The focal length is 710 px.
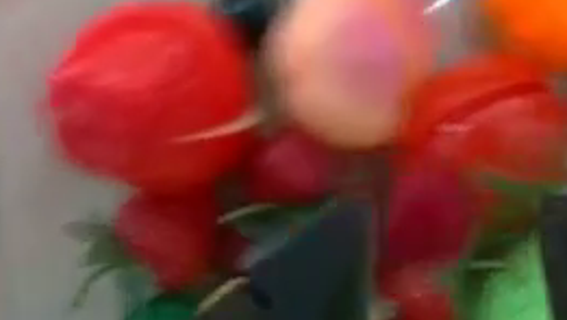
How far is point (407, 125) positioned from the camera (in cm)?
19.6

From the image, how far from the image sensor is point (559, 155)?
19.1cm

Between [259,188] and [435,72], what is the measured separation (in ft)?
0.20

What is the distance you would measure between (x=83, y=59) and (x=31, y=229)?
86 millimetres

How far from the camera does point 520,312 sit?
0.19 meters

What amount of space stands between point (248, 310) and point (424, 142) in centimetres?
12.9

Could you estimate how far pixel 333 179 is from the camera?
0.664ft

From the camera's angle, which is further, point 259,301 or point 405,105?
point 405,105

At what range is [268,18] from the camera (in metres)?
0.21

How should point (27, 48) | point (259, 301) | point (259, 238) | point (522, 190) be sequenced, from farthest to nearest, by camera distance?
point (27, 48) > point (259, 238) > point (522, 190) > point (259, 301)

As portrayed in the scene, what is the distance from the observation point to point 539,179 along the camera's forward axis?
0.19 metres

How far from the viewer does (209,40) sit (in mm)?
206

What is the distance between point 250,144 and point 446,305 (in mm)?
73

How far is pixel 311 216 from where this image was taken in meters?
0.21

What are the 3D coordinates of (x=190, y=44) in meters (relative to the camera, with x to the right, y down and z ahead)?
(-0.026, -0.033, 0.204)

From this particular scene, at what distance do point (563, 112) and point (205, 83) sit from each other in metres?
0.10

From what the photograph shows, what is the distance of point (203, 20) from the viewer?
0.679ft

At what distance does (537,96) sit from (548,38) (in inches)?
1.00

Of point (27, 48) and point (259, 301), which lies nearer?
point (259, 301)

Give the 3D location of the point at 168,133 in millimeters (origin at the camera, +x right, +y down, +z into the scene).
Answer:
(-31, -8, 201)

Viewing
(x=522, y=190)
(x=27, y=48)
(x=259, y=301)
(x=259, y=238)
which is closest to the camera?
(x=259, y=301)

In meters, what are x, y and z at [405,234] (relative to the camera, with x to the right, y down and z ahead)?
(0.034, 0.020, 0.195)
